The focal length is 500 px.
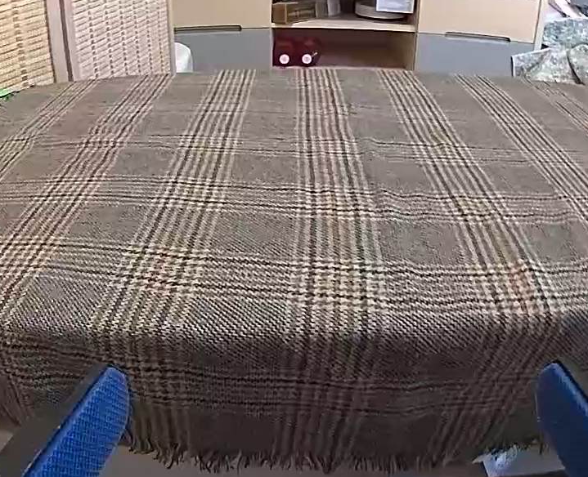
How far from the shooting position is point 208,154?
0.475 m

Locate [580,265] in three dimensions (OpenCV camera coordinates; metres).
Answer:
(0.209, 0.021, 0.327)

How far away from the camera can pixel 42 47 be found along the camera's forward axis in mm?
752

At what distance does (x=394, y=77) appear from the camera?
69.1 cm

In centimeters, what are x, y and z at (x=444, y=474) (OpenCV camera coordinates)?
(12.5, 20.3, 38.3)

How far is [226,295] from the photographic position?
312 millimetres

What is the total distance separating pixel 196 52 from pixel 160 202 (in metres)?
1.397

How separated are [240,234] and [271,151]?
14.1cm

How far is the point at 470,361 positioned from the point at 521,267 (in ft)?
0.260

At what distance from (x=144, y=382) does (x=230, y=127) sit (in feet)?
1.033

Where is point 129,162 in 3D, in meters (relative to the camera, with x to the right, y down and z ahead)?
(-0.160, -0.073, 0.467)

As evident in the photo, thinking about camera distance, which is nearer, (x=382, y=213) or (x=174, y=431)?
(x=174, y=431)

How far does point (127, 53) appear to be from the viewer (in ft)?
3.328

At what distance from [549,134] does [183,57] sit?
1.144 m

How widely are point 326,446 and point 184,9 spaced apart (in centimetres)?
157.2

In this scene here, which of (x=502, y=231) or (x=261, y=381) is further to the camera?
(x=502, y=231)

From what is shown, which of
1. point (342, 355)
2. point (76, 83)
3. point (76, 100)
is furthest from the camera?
point (76, 83)

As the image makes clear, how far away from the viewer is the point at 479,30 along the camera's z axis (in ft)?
5.148

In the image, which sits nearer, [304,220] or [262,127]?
[304,220]

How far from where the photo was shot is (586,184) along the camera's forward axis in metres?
0.435

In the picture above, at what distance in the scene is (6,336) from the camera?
28.6 cm

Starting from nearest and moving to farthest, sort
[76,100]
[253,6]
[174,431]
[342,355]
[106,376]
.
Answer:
[106,376] → [342,355] → [174,431] → [76,100] → [253,6]

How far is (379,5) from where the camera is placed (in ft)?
5.205
